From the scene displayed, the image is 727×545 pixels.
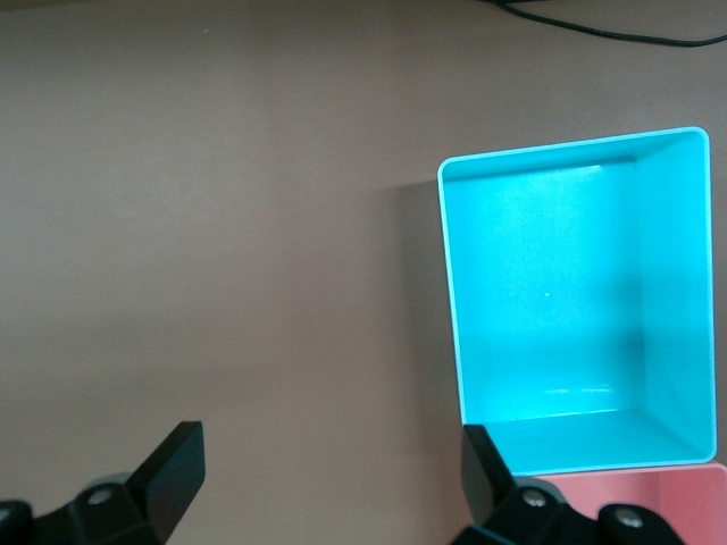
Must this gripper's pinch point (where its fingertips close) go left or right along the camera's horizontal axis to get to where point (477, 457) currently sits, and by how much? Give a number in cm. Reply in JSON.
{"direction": "right", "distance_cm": 4.3}

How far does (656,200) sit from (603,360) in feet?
0.62

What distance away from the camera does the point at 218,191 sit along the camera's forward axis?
52.1 cm

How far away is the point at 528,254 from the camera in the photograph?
1.664ft

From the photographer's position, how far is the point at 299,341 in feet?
1.76

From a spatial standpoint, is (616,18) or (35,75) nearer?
(616,18)

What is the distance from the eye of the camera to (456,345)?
43.3cm

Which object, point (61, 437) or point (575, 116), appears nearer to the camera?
point (575, 116)

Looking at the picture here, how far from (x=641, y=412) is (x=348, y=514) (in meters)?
0.38

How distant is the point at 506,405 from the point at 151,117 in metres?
0.55

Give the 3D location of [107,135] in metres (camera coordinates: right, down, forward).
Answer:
(-0.310, -0.166, 0.522)

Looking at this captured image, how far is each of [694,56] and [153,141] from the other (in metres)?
0.62

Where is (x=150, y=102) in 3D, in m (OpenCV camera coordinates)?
(-0.254, -0.203, 0.514)

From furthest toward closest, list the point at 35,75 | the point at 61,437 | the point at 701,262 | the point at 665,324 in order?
the point at 61,437, the point at 35,75, the point at 665,324, the point at 701,262

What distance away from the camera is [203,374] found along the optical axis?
1.800ft

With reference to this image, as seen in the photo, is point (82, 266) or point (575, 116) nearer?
point (575, 116)

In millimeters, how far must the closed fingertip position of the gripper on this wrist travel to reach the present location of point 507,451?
371

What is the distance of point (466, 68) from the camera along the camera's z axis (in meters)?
0.49

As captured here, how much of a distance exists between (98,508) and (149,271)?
0.49 metres

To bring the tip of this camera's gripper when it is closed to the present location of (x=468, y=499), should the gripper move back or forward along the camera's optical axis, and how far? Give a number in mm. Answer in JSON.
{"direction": "back", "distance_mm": 27}

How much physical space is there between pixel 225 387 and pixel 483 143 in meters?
0.43

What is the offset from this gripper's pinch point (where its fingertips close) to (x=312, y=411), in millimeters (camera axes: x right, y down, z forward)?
(-55, 111, 382)

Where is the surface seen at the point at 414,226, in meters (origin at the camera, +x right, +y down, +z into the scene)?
(0.056, -0.056, 0.513)

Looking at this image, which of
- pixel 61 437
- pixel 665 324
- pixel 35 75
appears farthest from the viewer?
pixel 61 437

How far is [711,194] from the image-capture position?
49.0 cm

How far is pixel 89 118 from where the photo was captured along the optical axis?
1.709ft

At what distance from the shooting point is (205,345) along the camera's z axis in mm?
544
